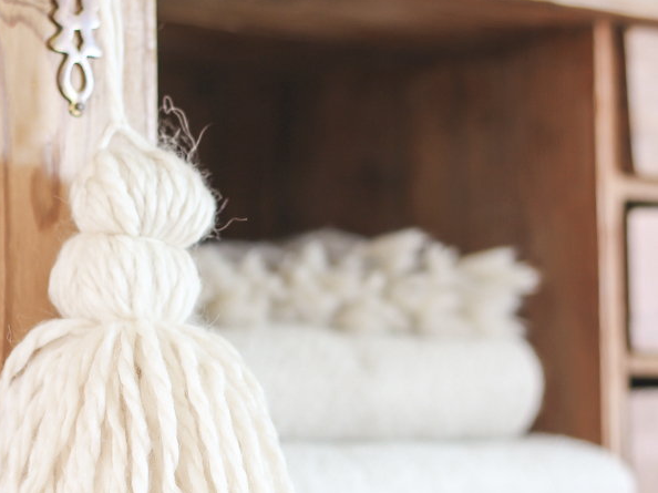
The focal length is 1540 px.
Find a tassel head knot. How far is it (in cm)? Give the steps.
Pixel: (142, 193)
Edges: (76, 176), (215, 213)
Span in pixels = sqrt((215 - 76)^2 + (213 - 176)^2) = 144 px
True span ≈ 5.2 cm
Distance from the camera = focal length * true span / span in pixels = 1540 * 5.2 / 144 = 55.6 cm
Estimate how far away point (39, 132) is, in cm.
57.9
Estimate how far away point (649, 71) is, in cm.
81.1
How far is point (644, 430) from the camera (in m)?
0.789
